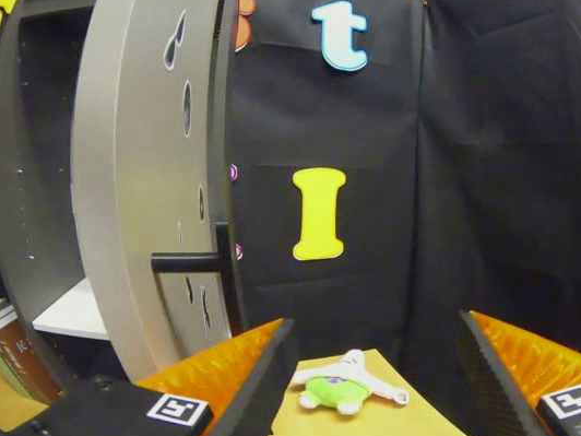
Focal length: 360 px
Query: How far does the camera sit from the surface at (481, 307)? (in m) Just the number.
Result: 1.000
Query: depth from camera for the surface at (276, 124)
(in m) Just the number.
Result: 1.055
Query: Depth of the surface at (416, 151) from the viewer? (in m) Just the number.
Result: 1.199
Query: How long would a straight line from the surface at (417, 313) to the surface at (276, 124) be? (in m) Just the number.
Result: 0.943
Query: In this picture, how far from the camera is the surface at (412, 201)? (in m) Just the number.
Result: 1.233
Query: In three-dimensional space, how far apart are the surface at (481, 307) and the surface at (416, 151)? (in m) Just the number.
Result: 0.667
